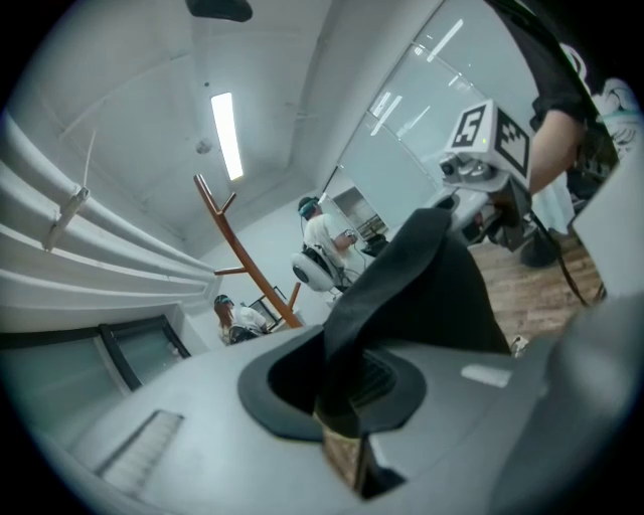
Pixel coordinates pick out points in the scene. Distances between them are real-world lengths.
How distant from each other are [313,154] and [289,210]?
1.303 meters

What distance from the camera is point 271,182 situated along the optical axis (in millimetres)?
3195

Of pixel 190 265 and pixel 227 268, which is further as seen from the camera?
pixel 227 268

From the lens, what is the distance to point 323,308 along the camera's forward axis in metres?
2.948

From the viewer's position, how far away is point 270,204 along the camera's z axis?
3.099 meters

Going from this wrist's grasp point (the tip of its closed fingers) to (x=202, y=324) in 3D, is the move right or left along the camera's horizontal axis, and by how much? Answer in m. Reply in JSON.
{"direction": "left", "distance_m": 1.664}

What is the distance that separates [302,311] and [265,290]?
2.596 meters

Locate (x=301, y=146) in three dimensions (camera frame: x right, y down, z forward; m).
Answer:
(-0.488, -2.318, 2.830)

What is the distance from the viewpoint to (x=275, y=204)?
313.3cm

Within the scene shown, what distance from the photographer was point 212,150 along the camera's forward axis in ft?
5.576

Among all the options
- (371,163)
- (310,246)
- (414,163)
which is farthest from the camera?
(371,163)

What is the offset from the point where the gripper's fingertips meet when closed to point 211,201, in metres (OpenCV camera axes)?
(-0.391, -0.234, 0.323)

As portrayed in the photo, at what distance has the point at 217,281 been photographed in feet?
8.028

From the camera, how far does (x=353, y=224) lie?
3554 millimetres

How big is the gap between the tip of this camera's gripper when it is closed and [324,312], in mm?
3040

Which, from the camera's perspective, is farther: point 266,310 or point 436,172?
point 266,310

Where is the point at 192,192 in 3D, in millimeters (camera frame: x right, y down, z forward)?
(-2248, -1059, 2008)

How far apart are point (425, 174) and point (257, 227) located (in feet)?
9.939

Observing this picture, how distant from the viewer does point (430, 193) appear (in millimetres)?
1796

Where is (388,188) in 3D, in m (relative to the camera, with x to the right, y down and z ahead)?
(1.045, -1.065, 2.231)

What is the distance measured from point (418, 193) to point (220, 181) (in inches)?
131.41

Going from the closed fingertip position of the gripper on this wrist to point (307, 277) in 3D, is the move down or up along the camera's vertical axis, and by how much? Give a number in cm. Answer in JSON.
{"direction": "down", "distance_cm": 12.5}

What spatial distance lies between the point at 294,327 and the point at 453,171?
49.4cm

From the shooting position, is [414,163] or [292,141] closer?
[414,163]

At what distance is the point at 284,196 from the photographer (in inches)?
127.23

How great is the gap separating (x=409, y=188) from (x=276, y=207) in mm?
2567

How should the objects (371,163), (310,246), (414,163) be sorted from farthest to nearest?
(371,163)
(414,163)
(310,246)
